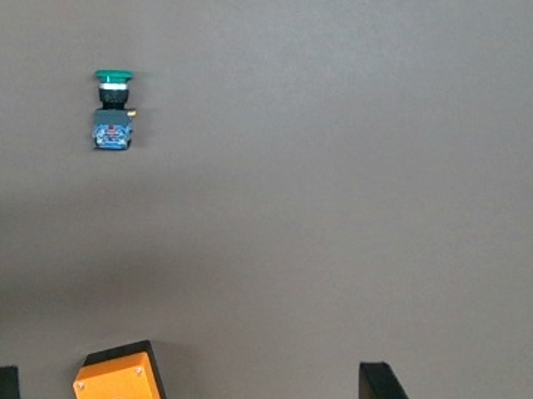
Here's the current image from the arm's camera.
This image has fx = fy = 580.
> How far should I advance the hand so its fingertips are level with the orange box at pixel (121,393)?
38.0 cm
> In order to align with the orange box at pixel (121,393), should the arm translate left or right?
left
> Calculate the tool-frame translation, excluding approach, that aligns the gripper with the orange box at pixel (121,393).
left 9.1 cm and down 21.1 cm
